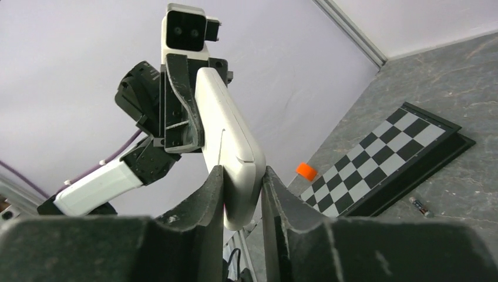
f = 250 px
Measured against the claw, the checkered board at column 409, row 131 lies right.
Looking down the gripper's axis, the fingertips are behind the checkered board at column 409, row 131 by 21.3 centimetres.
